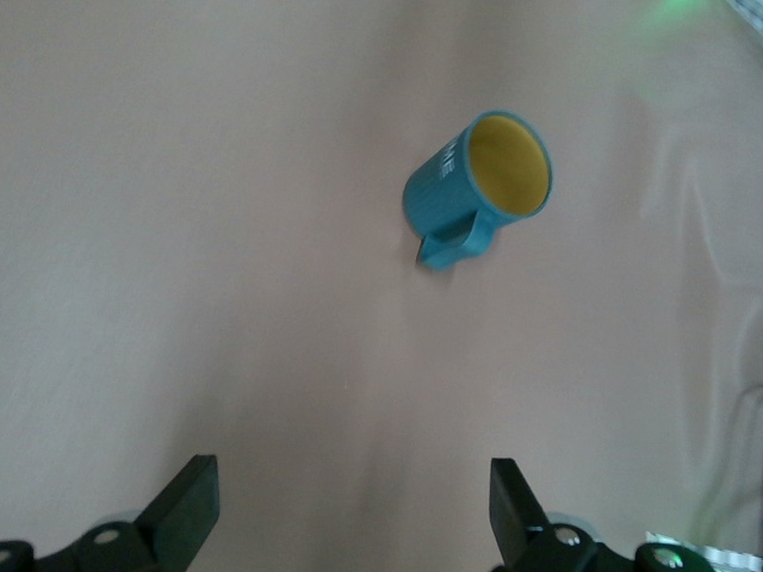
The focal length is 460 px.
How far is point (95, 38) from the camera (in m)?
0.307
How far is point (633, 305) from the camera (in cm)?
51.2
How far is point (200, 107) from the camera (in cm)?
33.1
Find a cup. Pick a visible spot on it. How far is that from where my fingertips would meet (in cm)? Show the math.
Where the fingertips would meet: at (356, 465), depth ≈ 16.4 cm
Cup: at (477, 192), depth ≈ 31.1 cm
Forward = object depth - fingertip depth = 31.1 - 16.4 = 14.7 cm
Right of the fingertips ≈ 7.3 cm
Down from the fingertips ≈ -12.9 cm
Total distance = sqrt(forward^2 + right^2 + down^2) = sqrt(14.7^2 + 7.3^2 + (-12.9)^2) = 20.9 cm
